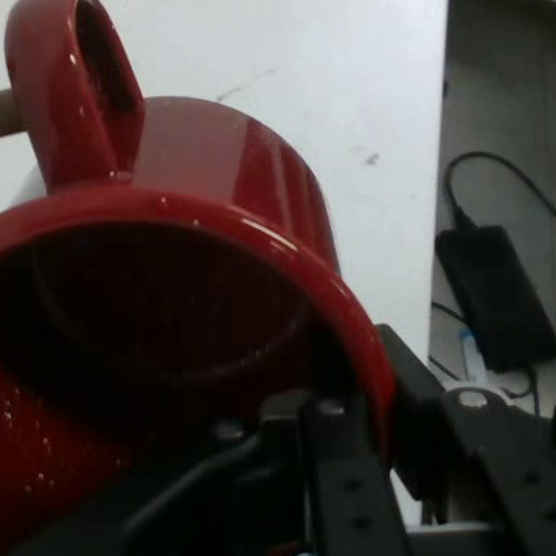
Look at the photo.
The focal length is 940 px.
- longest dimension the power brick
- Best guess, 189 millimetres.
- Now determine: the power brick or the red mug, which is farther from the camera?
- It would be the power brick.
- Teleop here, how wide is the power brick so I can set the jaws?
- 96 millimetres wide.
